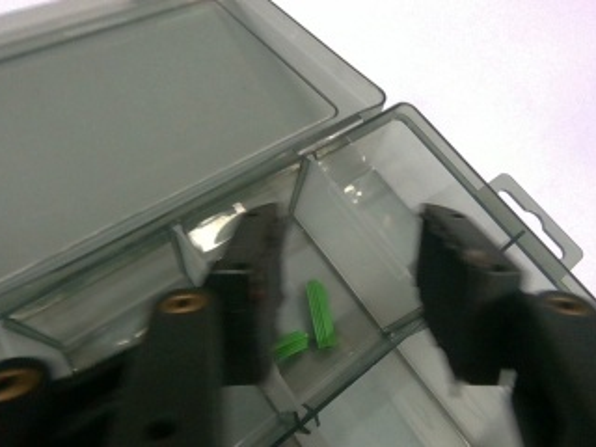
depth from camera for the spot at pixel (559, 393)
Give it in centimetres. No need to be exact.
Roughly 5 cm.
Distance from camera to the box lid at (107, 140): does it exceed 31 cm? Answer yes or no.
No.
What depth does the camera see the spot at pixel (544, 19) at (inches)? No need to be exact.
Roughly 10 in.
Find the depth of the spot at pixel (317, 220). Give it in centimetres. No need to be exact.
Roughly 15 cm.
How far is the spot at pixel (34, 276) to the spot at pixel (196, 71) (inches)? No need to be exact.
Roughly 4 in.
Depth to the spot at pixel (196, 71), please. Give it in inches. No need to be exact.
Roughly 7 in.
